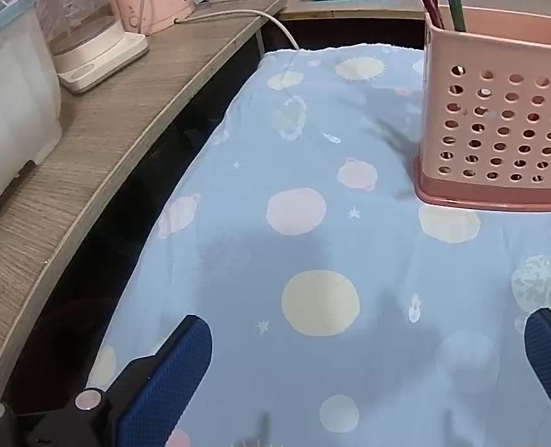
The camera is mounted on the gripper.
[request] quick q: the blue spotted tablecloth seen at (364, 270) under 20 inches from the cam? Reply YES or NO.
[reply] YES.
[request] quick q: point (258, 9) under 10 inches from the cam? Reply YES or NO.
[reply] NO.
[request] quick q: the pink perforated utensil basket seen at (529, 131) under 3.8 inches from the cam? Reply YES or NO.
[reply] NO.
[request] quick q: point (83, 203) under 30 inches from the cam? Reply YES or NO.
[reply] YES.
